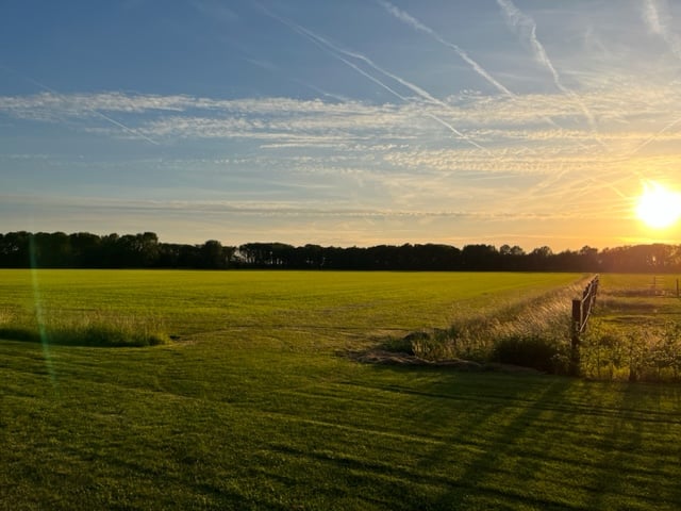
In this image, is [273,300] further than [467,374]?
Yes

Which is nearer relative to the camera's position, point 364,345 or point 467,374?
point 467,374

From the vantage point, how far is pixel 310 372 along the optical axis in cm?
1417

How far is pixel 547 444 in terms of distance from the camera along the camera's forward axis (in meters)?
8.55

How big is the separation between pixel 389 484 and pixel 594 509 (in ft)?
7.42

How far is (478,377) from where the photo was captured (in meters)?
13.8

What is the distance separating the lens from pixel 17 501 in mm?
6621

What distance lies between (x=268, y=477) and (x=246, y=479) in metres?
0.27

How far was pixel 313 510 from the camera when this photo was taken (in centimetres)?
644

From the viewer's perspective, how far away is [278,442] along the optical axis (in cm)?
853

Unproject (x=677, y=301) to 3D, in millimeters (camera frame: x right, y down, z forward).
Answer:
(28687, 3943, 50375)

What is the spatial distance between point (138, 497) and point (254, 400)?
14.3ft

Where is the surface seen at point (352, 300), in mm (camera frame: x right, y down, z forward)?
(983, 3632, 47500)

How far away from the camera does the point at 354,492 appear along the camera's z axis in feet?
22.5

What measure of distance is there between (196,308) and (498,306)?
20134mm

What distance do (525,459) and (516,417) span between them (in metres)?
2.11

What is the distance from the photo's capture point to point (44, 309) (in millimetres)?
36000

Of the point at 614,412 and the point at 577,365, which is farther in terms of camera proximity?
the point at 577,365

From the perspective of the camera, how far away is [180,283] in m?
70.7

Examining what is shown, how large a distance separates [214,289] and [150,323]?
36.5m

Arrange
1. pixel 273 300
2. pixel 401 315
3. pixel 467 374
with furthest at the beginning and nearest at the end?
1. pixel 273 300
2. pixel 401 315
3. pixel 467 374

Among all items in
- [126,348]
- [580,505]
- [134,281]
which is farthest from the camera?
[134,281]

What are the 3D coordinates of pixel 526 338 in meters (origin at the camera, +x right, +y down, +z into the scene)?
(5.14, 2.28, 16.36)
